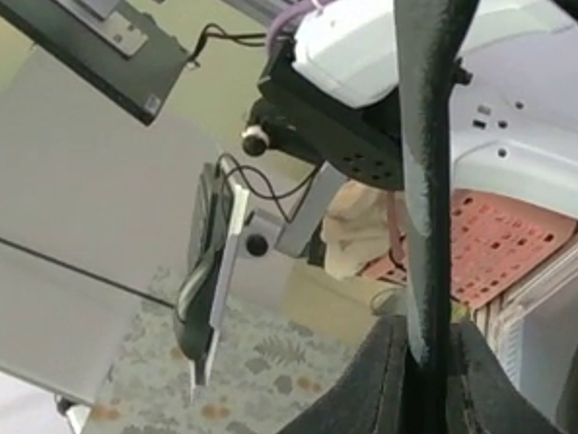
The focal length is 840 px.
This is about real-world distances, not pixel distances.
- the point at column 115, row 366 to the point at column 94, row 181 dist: 0.53 meters
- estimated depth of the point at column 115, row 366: 2.19 meters
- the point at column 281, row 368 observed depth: 2.35 meters
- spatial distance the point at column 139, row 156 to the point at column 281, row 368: 0.72 meters
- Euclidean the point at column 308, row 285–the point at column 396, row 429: 2.53 meters
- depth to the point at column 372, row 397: 0.10 meters
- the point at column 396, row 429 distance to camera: 0.09 meters
